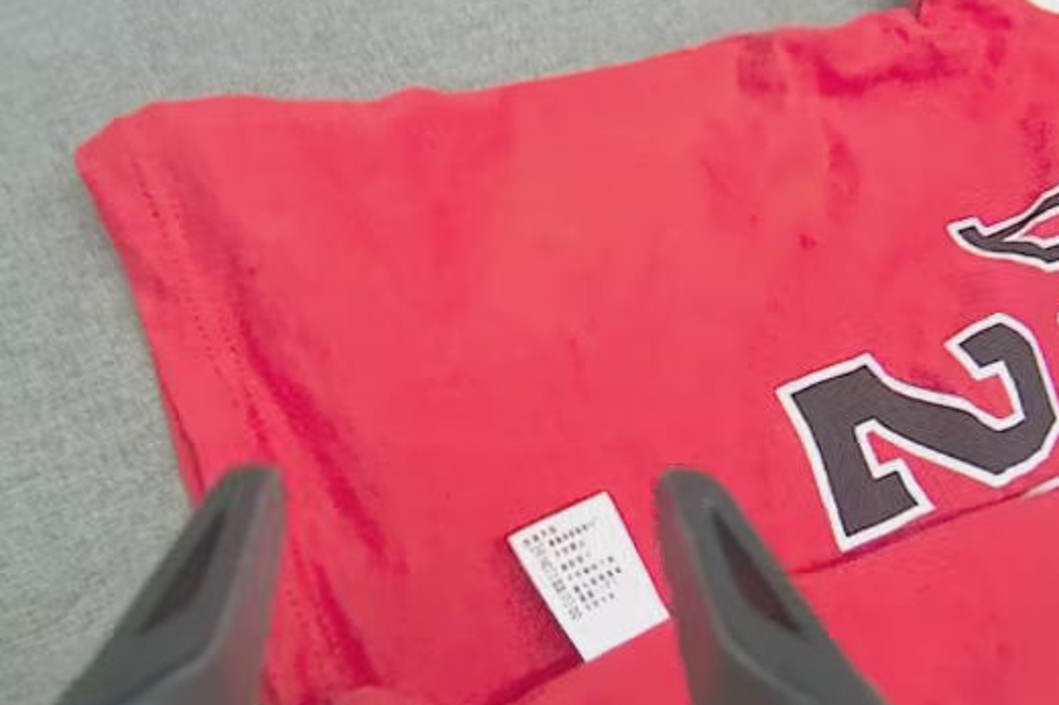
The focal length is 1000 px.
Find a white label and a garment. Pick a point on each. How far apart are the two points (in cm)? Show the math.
White label: at (586, 573), depth ≈ 22.6 cm
Garment: at (627, 295), depth ≈ 26.5 cm
Offset in the image plane ≈ 7.0 cm
Depth offset = 26.5 - 22.6 = 3.9 cm
Straight-line distance = sqrt(offset in the image plane^2 + depth offset^2) = sqrt(7.0^2 + 3.9^2) = 8.0 cm
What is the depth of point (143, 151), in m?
0.23
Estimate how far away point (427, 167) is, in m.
0.26
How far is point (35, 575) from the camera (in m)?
0.21
